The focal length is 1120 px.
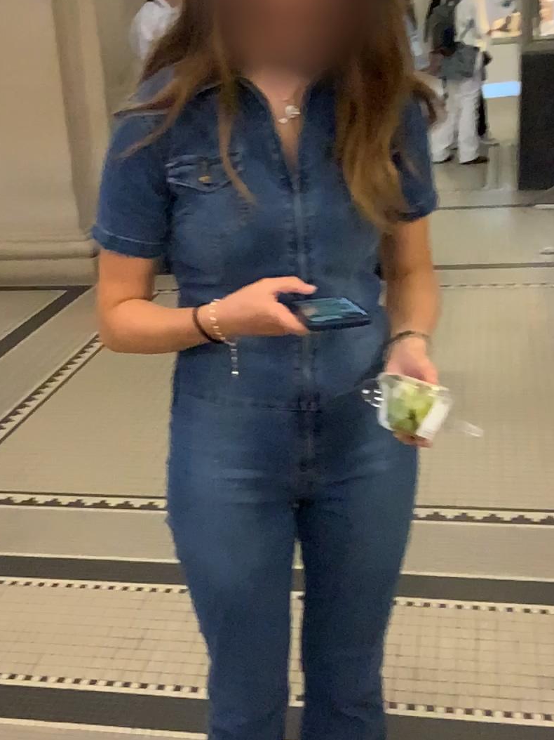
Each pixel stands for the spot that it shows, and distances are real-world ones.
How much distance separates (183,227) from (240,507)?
38 centimetres

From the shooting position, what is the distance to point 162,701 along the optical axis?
2.43 metres

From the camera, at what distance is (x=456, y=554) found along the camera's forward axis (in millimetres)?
3045

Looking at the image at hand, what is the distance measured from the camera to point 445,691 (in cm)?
245

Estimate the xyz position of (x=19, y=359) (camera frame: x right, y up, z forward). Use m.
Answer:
(-1.13, 0.05, 4.86)

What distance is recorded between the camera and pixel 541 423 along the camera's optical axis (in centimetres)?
390

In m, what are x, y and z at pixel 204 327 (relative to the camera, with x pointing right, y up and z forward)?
(-0.09, 0.05, 1.41)

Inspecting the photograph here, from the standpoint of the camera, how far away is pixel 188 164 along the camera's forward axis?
142 cm

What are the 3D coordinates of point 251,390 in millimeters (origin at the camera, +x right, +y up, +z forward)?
(-34, -28, 1467)

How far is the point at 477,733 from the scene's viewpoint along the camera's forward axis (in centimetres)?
231

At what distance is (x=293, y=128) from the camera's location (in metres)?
1.43

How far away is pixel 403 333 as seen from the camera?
1551 mm

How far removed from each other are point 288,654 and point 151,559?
142cm

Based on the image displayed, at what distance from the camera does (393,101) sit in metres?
1.40
